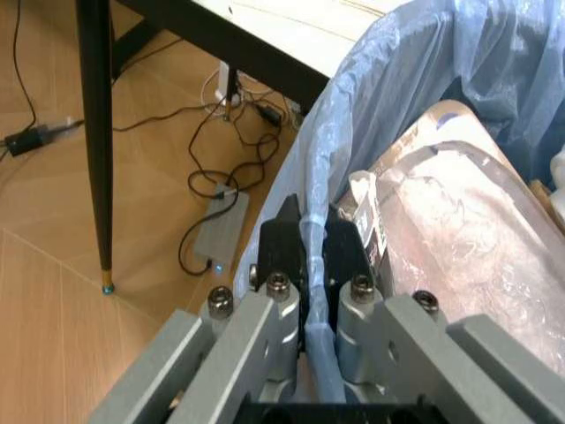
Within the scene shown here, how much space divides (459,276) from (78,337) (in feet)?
3.134

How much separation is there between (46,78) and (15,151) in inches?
13.61

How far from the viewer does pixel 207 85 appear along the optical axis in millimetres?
1437

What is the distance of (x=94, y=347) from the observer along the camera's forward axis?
2.608 ft

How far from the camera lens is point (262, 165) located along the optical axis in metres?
1.280

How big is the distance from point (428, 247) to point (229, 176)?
3.616ft

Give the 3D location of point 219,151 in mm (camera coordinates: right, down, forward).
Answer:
(-268, -204, 1257)

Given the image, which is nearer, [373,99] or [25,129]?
[373,99]

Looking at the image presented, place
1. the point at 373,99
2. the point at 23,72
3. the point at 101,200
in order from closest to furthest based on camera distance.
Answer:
1. the point at 373,99
2. the point at 101,200
3. the point at 23,72

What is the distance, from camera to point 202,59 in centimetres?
152.0

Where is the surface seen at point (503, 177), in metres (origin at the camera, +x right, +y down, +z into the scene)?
(0.122, -0.015, 0.155)

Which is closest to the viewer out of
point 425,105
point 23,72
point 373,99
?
point 373,99

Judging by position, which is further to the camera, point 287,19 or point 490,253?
point 287,19

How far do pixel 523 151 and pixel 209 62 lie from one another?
5.109 ft

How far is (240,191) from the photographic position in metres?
1.184

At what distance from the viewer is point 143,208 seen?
1037mm

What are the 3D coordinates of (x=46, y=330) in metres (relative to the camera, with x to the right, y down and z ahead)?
(-0.647, 0.243, 0.784)

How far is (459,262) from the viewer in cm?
14.9

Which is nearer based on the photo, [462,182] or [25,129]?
[462,182]

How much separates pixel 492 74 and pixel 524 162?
54 millimetres

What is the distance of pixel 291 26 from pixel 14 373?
0.923 m

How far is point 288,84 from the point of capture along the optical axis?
0.312 m

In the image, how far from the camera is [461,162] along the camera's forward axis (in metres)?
0.158
